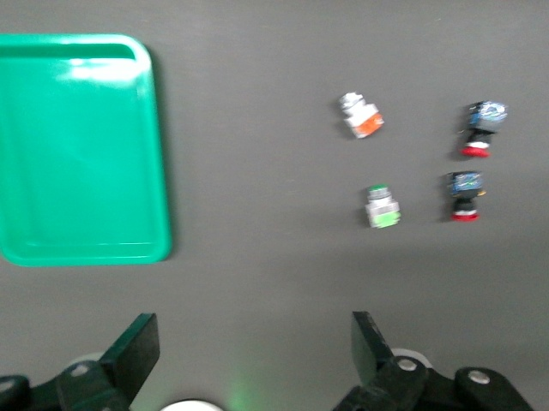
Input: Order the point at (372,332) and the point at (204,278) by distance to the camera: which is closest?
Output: point at (372,332)
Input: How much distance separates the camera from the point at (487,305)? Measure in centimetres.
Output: 58.5
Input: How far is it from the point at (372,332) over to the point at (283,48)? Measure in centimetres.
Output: 44.1
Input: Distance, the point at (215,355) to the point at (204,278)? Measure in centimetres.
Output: 15.6
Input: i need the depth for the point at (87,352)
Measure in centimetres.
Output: 59.8
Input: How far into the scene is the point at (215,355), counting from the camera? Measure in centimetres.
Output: 60.3
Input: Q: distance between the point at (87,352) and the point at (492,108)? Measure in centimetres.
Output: 77.9
